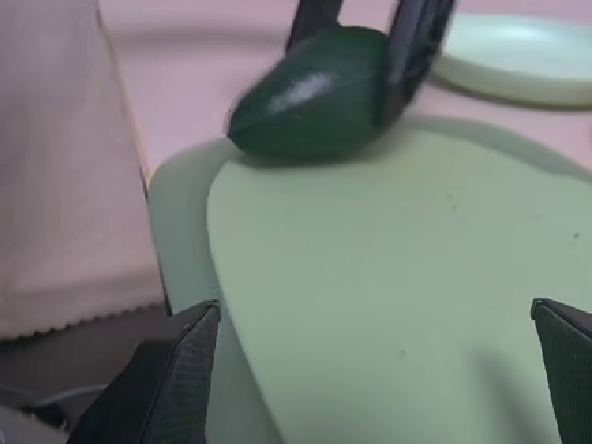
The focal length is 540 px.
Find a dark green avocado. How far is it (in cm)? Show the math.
Pixel: (310, 109)
Edges: (248, 91), (377, 95)
Size in pixels = sqrt((377 - 248)^2 + (95 - 91)^2) = 129 px
Actual size: about 6.0 cm
Distance = focal length * actual size / size in pixels = 540 * 6.0 / 129 = 25.1 cm
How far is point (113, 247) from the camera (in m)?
1.178
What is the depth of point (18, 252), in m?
1.077
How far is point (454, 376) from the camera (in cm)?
15.9
